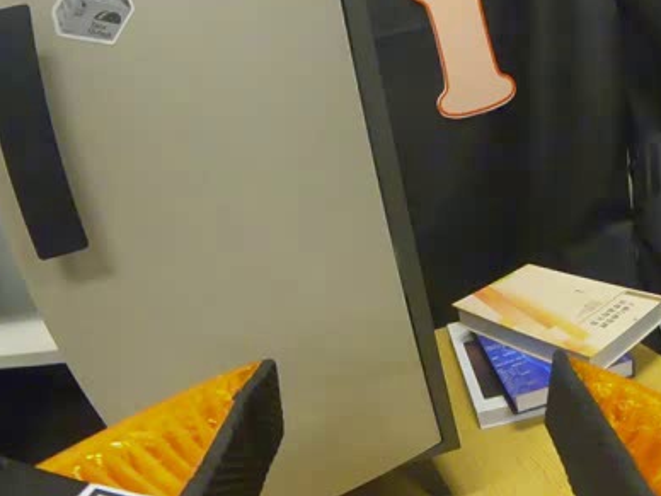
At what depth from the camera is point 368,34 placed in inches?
13.42

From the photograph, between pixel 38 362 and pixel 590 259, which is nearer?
pixel 38 362

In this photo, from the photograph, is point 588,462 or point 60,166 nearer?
point 588,462

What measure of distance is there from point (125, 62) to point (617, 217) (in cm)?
101.4

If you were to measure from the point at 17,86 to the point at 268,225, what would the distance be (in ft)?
0.619

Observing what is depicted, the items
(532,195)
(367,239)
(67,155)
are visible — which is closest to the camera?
(67,155)

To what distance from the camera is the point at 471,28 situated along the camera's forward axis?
0.855 m

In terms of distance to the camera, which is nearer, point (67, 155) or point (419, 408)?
point (67, 155)

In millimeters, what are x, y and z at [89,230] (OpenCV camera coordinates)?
(-152, -6, 318)

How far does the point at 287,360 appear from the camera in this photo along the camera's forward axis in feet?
1.301

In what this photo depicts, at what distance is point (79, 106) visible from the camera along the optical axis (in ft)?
0.955

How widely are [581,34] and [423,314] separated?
2.640 feet

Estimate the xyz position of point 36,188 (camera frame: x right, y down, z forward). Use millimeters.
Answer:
(-168, -29, 274)

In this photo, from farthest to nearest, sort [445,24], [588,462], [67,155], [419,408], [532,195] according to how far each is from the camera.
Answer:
[532,195] → [445,24] → [419,408] → [67,155] → [588,462]

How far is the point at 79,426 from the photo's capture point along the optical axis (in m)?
0.585

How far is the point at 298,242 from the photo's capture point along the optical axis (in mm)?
371

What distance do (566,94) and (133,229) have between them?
900mm

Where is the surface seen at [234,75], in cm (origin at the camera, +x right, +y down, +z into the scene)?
(-6.3, -12.0, 32.0)

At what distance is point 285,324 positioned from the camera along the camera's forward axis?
388 millimetres

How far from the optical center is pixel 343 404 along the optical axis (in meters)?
0.427

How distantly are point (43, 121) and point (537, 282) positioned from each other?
0.723 meters

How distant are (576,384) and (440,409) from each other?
14.66 inches

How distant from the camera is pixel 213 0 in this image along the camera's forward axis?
29.8 centimetres
